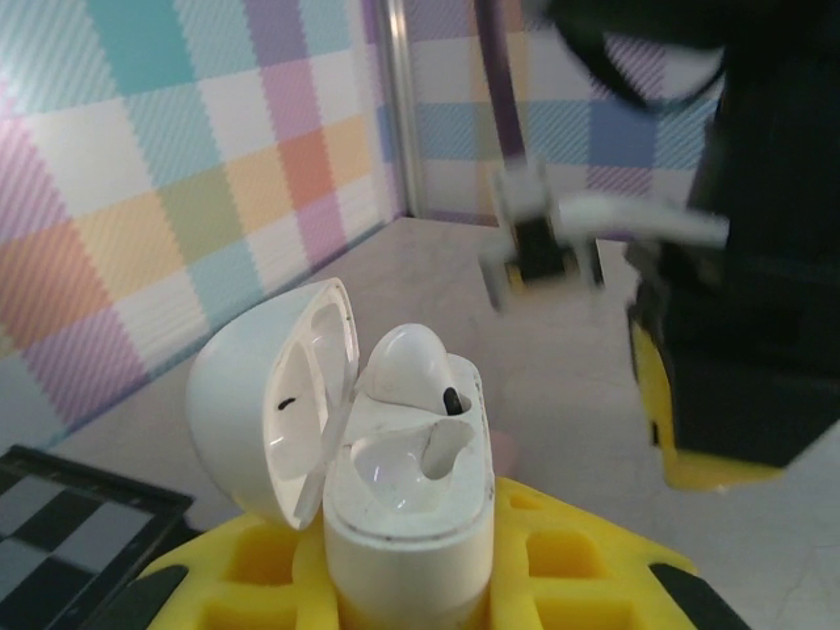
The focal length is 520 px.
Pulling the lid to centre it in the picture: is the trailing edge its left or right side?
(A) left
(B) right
A
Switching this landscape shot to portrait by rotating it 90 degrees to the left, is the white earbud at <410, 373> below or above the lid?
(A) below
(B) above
B
